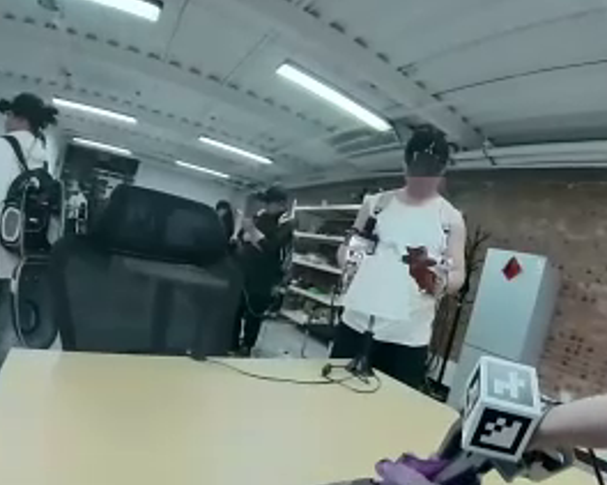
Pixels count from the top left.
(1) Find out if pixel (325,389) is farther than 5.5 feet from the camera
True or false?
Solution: False.
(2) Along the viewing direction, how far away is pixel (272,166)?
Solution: 18.7 feet.
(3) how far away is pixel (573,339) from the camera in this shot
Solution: 7.7 feet.
